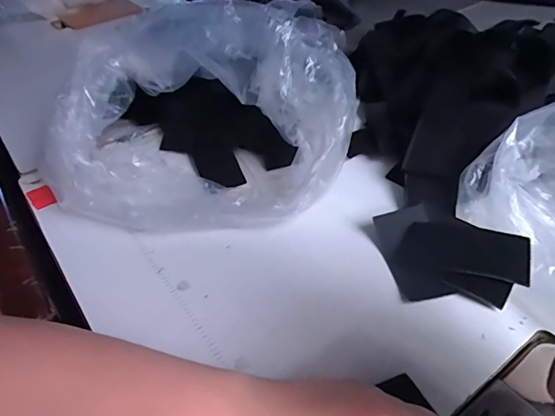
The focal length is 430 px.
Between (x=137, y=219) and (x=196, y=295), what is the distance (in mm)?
118

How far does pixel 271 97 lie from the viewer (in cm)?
46.9

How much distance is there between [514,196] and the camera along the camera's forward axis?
402 millimetres

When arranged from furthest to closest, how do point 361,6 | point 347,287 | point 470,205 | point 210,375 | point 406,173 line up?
point 361,6 → point 406,173 → point 470,205 → point 347,287 → point 210,375

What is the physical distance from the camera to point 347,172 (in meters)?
0.496

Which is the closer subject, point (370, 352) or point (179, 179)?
point (370, 352)

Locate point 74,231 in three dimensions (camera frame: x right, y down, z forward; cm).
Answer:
(-21.8, 2.6, 46.5)

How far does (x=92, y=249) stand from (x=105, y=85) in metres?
0.192

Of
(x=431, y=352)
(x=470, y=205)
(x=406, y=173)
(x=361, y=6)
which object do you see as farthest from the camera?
(x=361, y=6)

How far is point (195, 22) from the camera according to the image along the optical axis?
0.444 m

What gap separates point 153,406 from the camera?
247 millimetres

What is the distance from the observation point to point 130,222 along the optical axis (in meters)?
0.458

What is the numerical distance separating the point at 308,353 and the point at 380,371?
56 millimetres

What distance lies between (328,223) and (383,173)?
0.131 m

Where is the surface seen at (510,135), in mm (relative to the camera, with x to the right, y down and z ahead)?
(224, -69, 422)

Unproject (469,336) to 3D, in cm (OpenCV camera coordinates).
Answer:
(15.5, 10.4, 35.2)

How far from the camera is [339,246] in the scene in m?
0.416

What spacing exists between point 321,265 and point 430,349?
0.115 metres

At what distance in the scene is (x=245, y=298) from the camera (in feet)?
1.269

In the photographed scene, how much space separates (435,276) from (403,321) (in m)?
0.053

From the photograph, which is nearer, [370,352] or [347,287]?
[370,352]

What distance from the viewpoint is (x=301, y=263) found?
406mm
